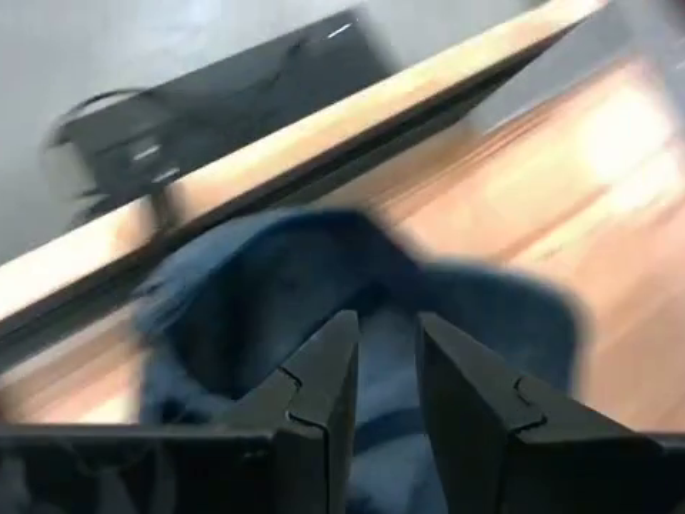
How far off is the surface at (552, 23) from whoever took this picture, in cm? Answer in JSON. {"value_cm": 33.0}
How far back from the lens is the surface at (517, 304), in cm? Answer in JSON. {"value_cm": 27.4}
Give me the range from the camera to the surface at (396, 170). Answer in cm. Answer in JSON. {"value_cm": 29.3}
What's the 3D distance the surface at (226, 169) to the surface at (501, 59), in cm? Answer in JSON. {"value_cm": 19.9}
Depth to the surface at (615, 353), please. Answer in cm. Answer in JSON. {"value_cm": 31.7}
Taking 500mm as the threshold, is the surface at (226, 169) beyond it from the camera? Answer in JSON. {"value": false}
